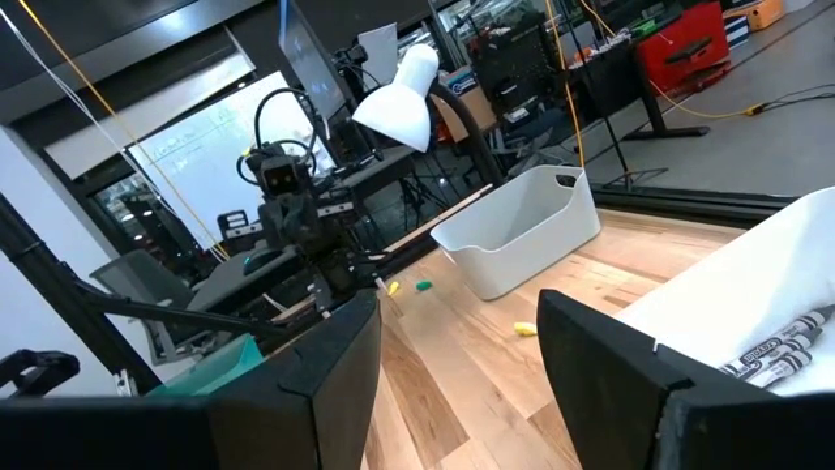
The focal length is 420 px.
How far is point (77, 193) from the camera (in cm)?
320.9
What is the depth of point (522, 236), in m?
0.493
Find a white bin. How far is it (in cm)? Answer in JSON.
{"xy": [523, 243], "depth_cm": 49.5}
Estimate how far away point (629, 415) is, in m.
0.067
